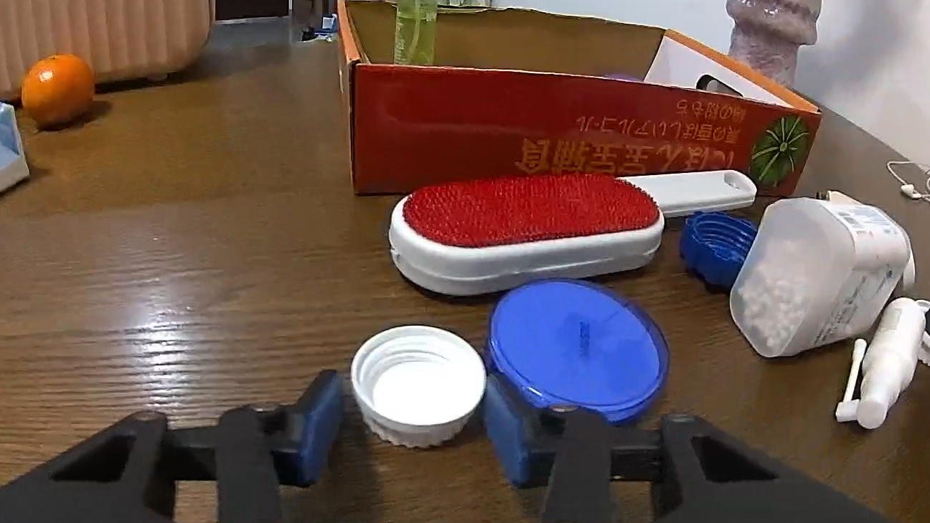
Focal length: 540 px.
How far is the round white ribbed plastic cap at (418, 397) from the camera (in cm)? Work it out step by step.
True size ≈ 3.7 cm
Edges: (418, 326), (418, 447)
Size in pixels = 447 − 326 = 121 px
Depth = focal length × true size / size in pixels = 540 × 3.7 / 121 = 16.5 cm
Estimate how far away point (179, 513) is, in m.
0.13
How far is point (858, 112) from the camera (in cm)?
60.0
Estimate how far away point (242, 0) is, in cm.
416.0
